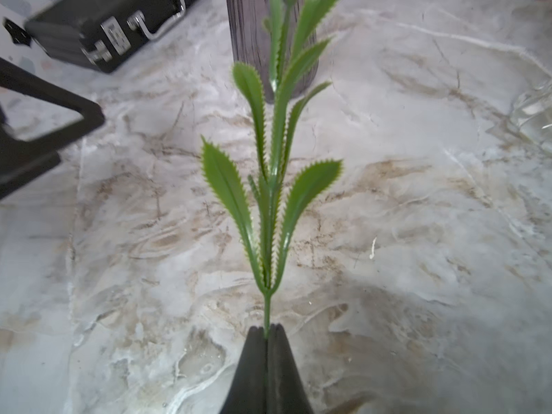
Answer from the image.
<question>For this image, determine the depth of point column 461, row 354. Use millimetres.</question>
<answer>Looks like 151 mm.</answer>
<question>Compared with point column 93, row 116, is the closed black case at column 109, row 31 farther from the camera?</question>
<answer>yes</answer>
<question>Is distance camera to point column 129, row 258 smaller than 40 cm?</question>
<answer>yes</answer>
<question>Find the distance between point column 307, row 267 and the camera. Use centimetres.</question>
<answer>Approximately 18.9 cm.</answer>
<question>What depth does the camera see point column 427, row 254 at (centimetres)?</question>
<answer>Around 18.1 cm.</answer>
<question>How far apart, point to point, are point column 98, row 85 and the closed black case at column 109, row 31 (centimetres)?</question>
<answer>8.1 cm or so.</answer>
